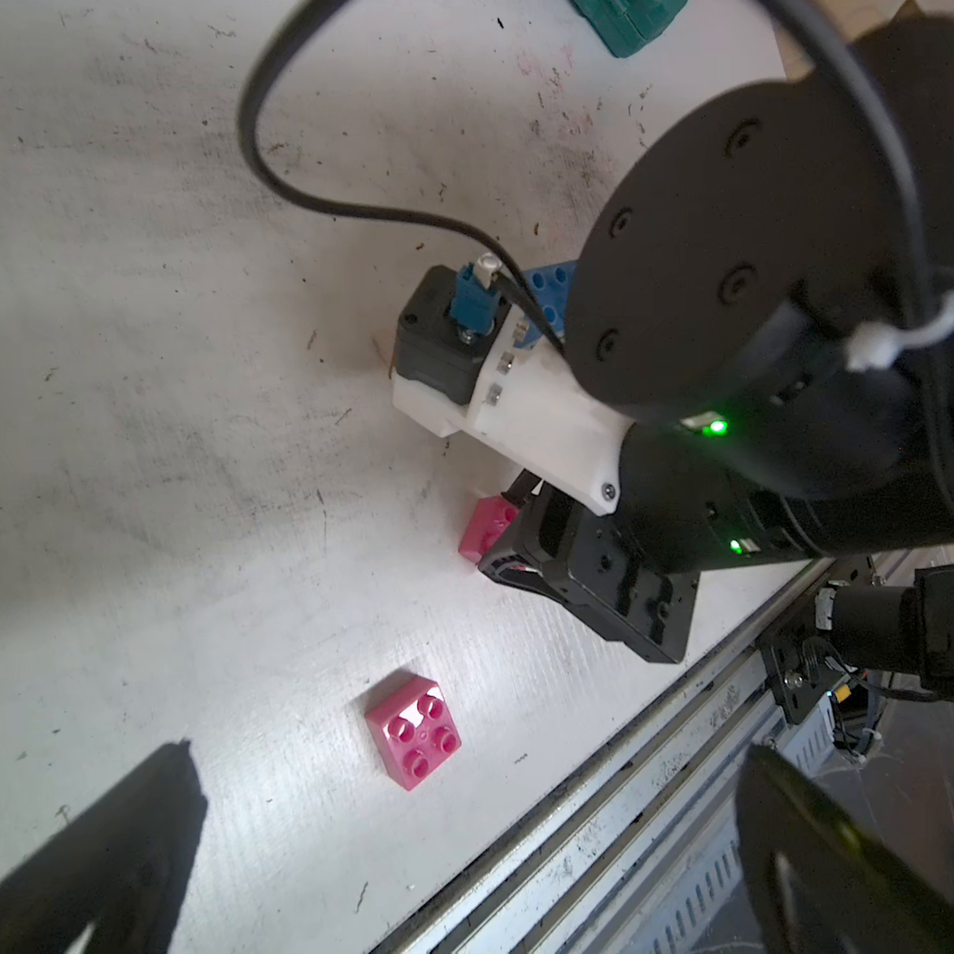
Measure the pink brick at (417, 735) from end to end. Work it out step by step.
Physical span: about 3.6 cm
Endpoints: (388, 697), (440, 764)
Span in pixels = sqrt((440 - 388)^2 + (764 - 697)^2) = 85 px
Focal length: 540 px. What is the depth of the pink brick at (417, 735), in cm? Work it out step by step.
Depth = focal length * physical span / span in pixels = 540 * 3.6 / 85 = 22.9 cm
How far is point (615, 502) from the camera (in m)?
0.197
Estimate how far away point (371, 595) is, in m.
0.259
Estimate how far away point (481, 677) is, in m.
0.286
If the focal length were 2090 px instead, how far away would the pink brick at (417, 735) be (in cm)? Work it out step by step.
Depth = focal length * physical span / span in pixels = 2090 * 3.6 / 85 = 88.5 cm
